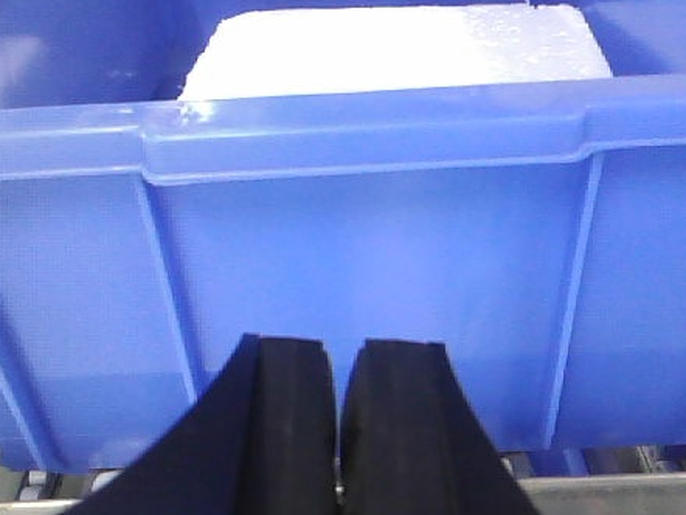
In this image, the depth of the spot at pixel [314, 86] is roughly 440 mm.
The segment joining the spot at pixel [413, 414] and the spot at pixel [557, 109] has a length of 138 mm.
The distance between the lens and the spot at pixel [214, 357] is 286 mm.
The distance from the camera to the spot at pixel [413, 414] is 98 mm.
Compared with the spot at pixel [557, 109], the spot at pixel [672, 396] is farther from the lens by 95 mm.
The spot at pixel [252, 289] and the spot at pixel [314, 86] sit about 208 mm from each other.
